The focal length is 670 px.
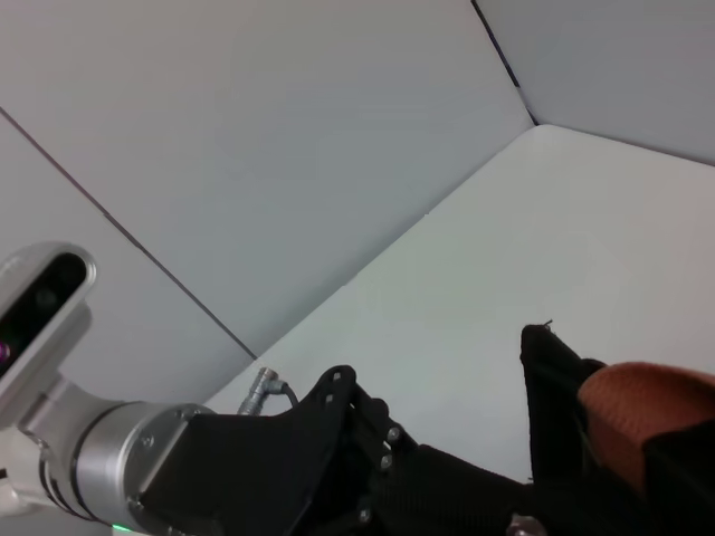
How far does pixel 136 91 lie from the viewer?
622 mm

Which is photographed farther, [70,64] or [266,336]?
[266,336]

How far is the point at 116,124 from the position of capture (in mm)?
626

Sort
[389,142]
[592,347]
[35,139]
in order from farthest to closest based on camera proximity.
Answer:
[389,142] > [35,139] > [592,347]

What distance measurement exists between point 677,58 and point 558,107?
205 mm

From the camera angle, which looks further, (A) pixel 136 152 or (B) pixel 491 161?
(B) pixel 491 161

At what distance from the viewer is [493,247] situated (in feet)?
2.176

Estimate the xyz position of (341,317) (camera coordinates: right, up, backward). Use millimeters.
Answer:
(-25, -51, -720)

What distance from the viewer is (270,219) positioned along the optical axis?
0.717 m

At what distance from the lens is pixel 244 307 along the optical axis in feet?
2.452

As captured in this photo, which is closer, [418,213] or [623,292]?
[623,292]

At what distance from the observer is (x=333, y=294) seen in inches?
29.66

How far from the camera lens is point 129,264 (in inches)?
26.76

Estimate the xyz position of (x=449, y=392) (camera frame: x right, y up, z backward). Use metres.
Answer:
(0.069, -0.101, -0.556)

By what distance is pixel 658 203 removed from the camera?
1.879ft

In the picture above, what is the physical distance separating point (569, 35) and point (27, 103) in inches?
18.89

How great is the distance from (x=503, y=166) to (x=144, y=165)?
0.384 m

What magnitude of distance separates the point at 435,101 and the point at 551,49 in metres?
0.136

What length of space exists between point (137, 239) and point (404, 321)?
0.904ft

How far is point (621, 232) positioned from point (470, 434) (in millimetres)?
216

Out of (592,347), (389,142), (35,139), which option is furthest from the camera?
(389,142)

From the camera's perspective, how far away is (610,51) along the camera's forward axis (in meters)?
0.576

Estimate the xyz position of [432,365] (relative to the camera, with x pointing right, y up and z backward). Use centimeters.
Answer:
(5.9, -8.4, -59.2)
